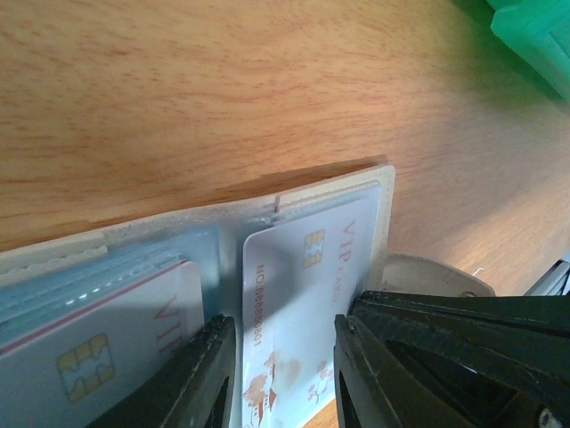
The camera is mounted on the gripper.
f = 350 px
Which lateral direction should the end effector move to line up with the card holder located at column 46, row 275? Left
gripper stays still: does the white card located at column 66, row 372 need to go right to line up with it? Yes
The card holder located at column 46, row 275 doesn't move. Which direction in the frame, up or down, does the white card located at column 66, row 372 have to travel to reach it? Up
